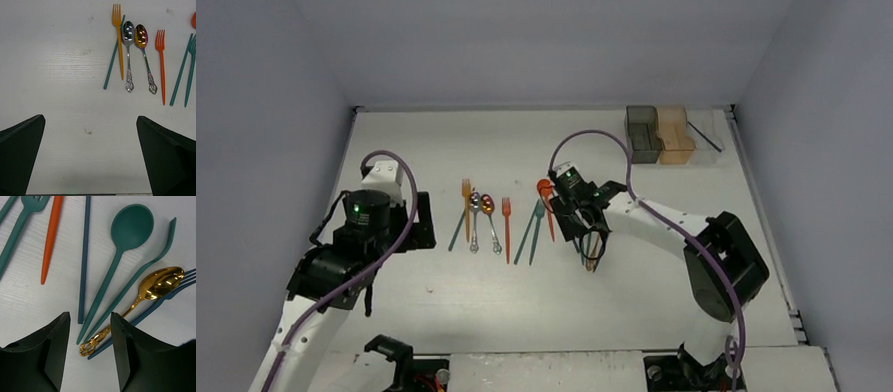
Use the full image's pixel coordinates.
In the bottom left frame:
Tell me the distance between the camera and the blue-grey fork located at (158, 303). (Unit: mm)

The blue-grey fork located at (158, 303) lies at roughly 197 millimetres from the camera.

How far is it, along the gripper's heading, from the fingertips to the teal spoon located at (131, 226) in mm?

Counting only the direction the gripper points, the teal spoon located at (131, 226) is ahead of the jaw tips by 71 millimetres.

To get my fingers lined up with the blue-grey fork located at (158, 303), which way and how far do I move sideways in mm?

I need to move sideways to line up with the blue-grey fork located at (158, 303), and the move is 84 millimetres to the right.

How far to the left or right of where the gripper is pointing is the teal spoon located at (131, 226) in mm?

Lining my fingers up with the teal spoon located at (131, 226) takes a sideways move of 41 millimetres to the right.

